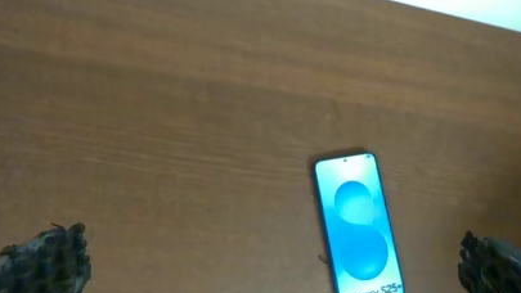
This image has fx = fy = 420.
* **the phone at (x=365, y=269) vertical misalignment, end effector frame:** 27 cm down
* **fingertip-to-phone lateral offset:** 9 cm to the right
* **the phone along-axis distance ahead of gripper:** 25 cm
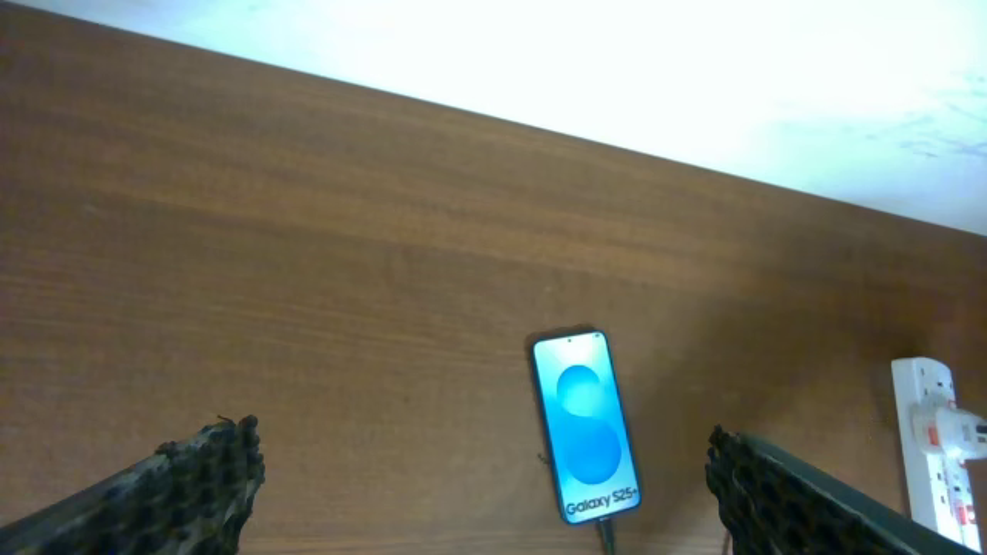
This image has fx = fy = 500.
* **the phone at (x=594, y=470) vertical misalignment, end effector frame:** 27 cm down
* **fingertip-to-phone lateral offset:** 9 cm to the right
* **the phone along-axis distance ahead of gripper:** 25 cm
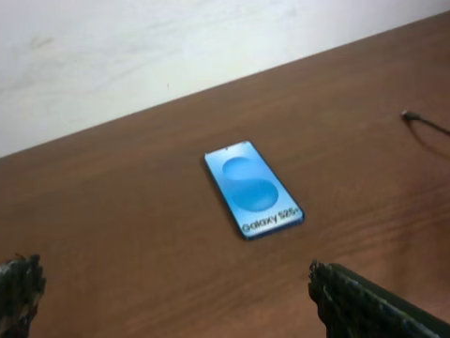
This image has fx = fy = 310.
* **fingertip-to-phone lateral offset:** 10 cm to the right
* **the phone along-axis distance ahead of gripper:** 23 cm
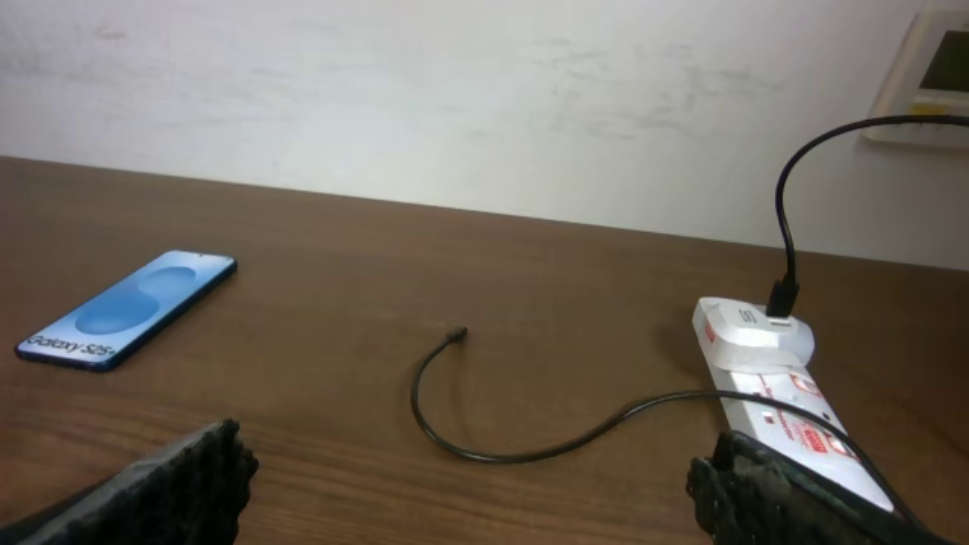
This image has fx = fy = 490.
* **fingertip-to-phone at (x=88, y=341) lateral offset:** 28 cm to the left
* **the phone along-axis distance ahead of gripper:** 22 cm
